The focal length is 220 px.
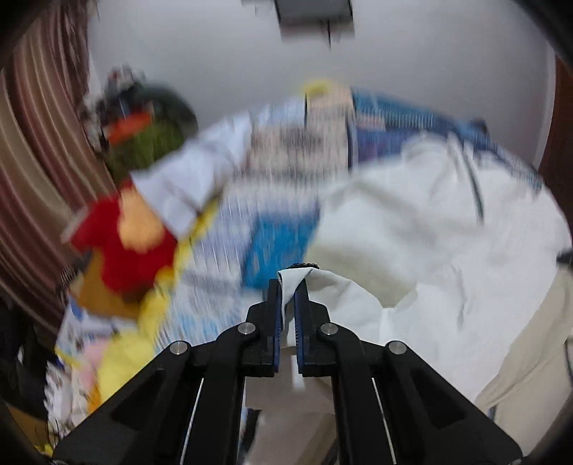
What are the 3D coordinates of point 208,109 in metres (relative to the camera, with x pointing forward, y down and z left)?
(1.288, -0.838, 0.543)

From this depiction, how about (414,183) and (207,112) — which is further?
(207,112)

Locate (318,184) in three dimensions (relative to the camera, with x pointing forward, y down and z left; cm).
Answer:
(39.9, -8.6, -5.8)

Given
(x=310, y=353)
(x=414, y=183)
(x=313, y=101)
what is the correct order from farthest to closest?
(x=313, y=101)
(x=414, y=183)
(x=310, y=353)

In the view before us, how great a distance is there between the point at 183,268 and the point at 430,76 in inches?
62.79

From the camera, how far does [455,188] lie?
9.55 inches

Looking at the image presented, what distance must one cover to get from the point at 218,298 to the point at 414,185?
0.981 feet

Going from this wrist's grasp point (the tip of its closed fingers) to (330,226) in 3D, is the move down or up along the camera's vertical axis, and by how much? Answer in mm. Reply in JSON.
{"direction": "up", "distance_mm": 39}

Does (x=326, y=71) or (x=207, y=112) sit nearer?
(x=326, y=71)

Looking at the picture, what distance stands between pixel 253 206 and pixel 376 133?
367mm

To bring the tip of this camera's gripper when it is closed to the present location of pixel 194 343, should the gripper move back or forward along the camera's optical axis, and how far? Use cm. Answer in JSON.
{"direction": "forward", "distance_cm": 7.0}

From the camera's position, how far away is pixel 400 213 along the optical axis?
261 mm

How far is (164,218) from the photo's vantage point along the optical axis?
0.389 m

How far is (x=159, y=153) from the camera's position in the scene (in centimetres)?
117.7

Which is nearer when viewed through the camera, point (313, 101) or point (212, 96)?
point (313, 101)

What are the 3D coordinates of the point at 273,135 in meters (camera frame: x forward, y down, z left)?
(0.501, -0.234, 0.035)

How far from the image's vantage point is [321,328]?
75 mm

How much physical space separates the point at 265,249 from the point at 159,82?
1611 millimetres

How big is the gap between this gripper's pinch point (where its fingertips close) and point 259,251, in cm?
17.5

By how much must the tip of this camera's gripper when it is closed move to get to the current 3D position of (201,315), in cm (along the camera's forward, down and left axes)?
(9.8, 6.4, 10.0)

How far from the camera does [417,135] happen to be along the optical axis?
46.4cm

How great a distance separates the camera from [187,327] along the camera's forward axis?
8.39 inches

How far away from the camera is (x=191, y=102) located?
1241 mm

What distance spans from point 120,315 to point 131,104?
4.205 feet

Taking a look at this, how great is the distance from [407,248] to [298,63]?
4.218ft

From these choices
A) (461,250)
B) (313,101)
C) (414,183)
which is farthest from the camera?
(313,101)

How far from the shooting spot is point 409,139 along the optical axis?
0.462 meters
